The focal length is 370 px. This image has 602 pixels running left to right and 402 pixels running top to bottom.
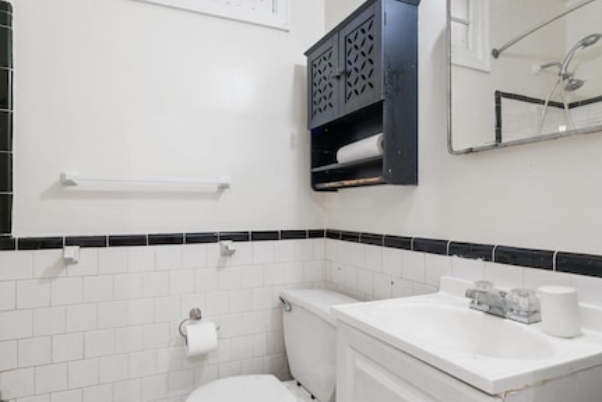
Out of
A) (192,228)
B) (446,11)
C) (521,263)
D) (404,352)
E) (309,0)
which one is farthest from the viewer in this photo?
(309,0)

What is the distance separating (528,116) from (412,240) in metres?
0.58

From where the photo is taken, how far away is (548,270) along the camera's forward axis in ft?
3.47

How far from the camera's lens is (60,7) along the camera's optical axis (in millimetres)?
1440

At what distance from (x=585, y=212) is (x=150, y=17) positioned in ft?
5.66

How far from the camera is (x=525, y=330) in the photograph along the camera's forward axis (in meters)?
0.96

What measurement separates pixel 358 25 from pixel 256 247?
3.51 feet

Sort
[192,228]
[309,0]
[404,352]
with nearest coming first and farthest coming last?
[404,352], [192,228], [309,0]

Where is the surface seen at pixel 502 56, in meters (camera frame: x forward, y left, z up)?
(1.17, -0.59, 0.43)

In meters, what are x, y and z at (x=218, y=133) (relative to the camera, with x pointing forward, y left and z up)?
(1.73, 0.40, 0.32)

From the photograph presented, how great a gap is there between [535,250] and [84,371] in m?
1.68

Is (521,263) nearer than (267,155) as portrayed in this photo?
Yes

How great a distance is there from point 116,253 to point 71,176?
0.36 meters

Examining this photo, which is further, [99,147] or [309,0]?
[309,0]

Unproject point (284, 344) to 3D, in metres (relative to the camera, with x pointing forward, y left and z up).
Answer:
(1.85, 0.09, -0.72)

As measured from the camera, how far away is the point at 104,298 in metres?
1.48

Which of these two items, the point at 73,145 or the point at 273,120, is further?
the point at 273,120

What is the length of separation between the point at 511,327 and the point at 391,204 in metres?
0.69

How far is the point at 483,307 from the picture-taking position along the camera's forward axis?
1093 mm

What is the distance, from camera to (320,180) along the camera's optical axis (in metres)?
1.91

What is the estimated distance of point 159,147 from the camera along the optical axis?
1.60 metres

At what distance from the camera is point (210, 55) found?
1.72 m

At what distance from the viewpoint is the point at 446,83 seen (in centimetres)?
135
